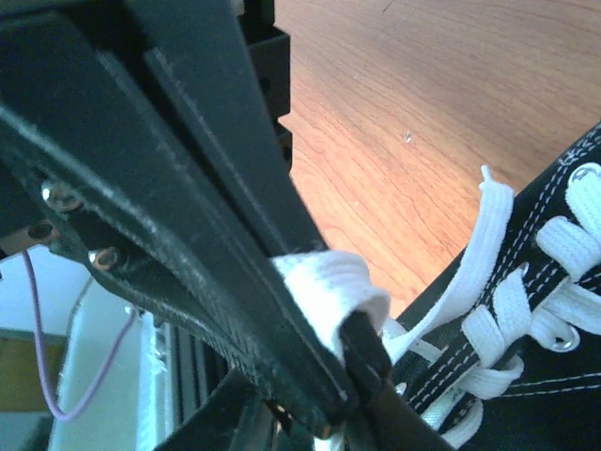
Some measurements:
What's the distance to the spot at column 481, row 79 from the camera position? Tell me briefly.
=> Close to 0.192 meters.
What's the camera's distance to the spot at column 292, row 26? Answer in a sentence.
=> It's 0.414 meters away.
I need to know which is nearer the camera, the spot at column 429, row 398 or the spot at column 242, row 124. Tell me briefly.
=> Closer: the spot at column 242, row 124
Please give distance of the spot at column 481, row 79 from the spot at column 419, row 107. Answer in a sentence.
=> My estimate is 0.037 meters.
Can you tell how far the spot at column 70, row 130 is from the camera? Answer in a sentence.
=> Its depth is about 0.052 meters.
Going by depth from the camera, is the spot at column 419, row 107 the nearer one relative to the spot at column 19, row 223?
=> nope
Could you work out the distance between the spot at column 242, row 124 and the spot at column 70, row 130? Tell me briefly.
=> Best guess: 0.025 meters.
